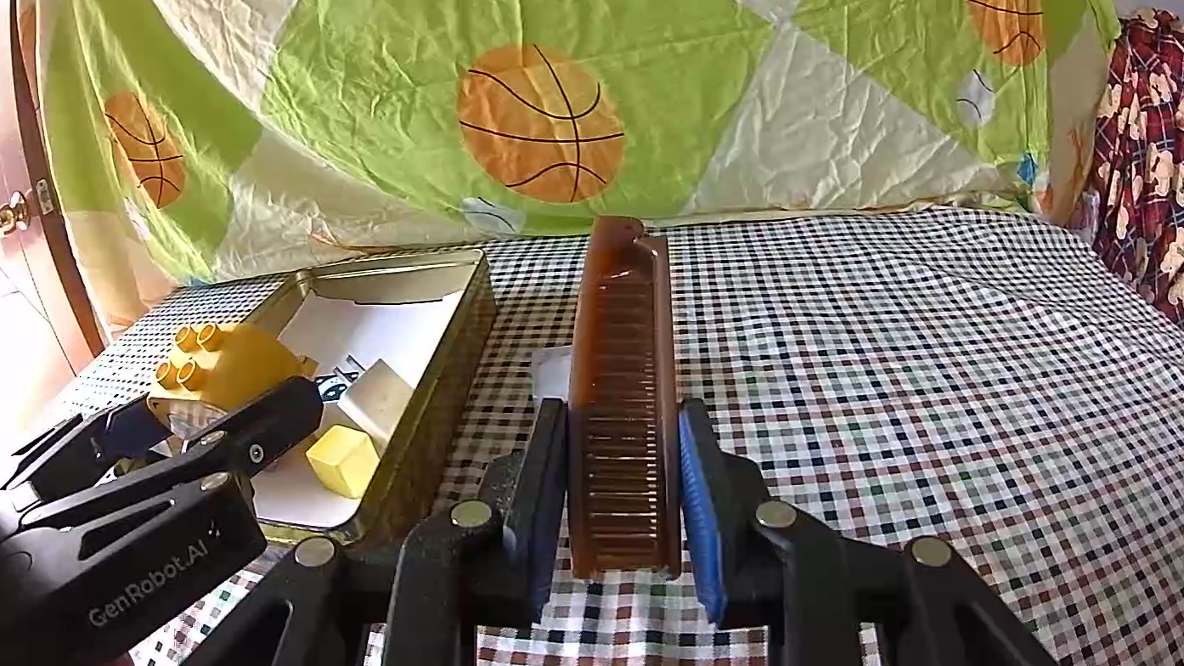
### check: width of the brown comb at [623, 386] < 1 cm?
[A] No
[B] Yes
A

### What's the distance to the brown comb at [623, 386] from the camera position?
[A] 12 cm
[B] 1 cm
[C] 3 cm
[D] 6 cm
A

